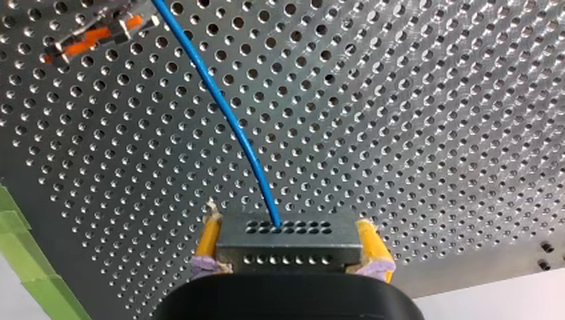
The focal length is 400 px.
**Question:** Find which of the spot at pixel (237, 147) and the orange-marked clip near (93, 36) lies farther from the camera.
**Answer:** spot at pixel (237, 147)

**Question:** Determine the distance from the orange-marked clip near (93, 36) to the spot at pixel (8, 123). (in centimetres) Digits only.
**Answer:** 24.5

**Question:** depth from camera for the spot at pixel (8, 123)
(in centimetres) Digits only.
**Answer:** 33.2

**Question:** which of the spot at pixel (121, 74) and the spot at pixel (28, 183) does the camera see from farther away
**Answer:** spot at pixel (28, 183)

